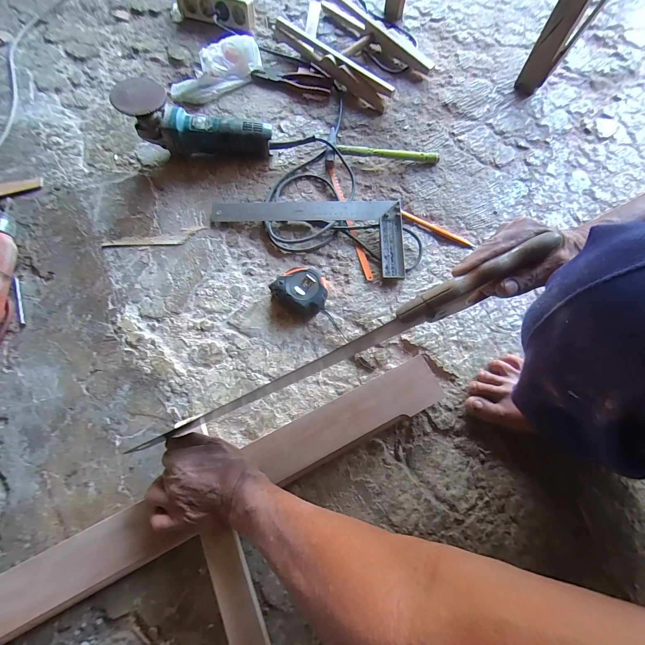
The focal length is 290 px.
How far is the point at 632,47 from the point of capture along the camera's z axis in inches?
29.45

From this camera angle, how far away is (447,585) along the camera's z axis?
0.532ft

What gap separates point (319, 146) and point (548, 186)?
485 millimetres

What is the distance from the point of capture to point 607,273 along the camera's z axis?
0.456 feet

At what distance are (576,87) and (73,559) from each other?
4.259 ft

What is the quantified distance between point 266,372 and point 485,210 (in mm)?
531

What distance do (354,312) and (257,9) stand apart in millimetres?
896

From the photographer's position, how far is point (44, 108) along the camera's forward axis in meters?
0.633

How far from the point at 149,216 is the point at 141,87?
21.6 cm

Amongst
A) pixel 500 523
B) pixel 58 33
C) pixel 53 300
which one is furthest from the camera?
pixel 58 33

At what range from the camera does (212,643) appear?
13.93 inches

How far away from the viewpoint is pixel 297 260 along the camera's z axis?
533mm

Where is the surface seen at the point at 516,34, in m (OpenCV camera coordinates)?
(0.517, -0.765, 0.773)

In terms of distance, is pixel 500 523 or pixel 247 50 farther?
pixel 247 50

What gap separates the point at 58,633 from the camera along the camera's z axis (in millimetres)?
350

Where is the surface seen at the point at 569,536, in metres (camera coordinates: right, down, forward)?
(0.331, 0.287, 0.390)

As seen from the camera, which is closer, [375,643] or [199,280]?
[375,643]

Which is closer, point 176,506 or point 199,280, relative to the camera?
point 176,506

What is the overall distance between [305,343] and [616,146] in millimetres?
803

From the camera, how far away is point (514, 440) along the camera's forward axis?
431mm

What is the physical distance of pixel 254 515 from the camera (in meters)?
0.284

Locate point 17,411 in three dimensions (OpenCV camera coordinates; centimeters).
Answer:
(-45.1, 13.2, 43.1)

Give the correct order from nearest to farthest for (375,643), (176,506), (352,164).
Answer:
(375,643)
(176,506)
(352,164)
